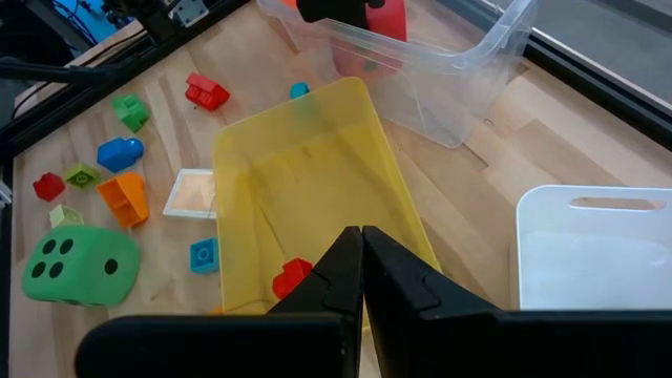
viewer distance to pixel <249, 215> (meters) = 0.409
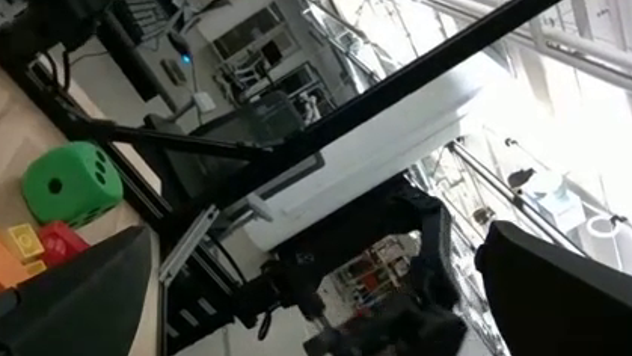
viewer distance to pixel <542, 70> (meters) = 3.928
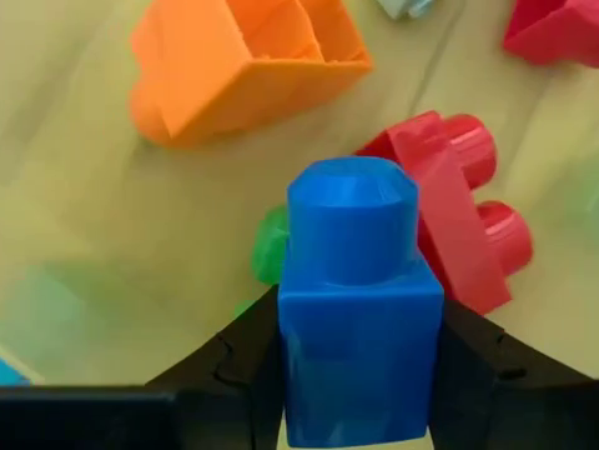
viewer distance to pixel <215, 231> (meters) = 0.148
